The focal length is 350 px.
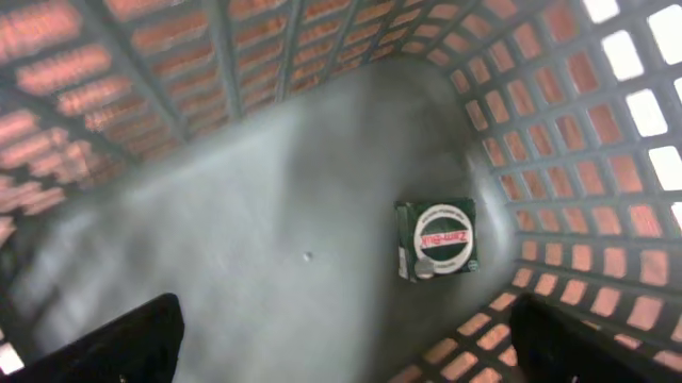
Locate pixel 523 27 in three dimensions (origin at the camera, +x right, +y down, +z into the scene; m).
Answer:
(0.118, -0.109, 0.225)

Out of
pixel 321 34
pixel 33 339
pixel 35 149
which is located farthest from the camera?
pixel 33 339

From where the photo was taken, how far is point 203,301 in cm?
24.9

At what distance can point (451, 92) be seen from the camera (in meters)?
0.30

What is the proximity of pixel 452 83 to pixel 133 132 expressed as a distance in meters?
0.24

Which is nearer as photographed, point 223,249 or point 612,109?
point 612,109

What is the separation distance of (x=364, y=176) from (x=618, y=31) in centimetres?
18.1

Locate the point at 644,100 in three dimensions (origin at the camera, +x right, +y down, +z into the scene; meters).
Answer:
(0.167, -0.051, 0.190)

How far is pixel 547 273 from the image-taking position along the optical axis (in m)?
0.28

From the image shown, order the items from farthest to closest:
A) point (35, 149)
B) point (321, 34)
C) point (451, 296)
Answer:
point (451, 296)
point (321, 34)
point (35, 149)

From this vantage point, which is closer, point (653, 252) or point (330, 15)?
point (330, 15)

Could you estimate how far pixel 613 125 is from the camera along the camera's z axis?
208 millimetres

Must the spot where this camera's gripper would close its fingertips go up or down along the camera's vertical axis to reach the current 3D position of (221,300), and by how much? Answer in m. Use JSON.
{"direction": "down", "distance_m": 0.046}

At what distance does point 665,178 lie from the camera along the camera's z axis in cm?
19.8

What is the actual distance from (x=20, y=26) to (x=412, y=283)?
27.5cm

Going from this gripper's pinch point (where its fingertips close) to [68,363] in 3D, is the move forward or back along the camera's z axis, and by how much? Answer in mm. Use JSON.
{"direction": "back", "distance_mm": 34}

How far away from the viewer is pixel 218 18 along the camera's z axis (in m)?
0.13

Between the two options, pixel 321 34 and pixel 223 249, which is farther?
pixel 223 249

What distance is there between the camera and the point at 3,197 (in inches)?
6.87

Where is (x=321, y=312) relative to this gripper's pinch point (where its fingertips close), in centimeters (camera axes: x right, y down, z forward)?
(-1.7, 6.0, 17.6)

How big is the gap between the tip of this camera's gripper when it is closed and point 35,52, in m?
0.12

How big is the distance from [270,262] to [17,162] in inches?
6.19

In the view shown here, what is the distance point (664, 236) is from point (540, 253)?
0.293ft

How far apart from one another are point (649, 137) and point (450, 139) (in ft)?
0.46

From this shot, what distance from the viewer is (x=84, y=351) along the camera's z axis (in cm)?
6.5

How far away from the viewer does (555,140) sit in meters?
0.24

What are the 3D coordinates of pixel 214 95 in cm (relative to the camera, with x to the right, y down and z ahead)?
(-7.1, -5.4, 19.0)
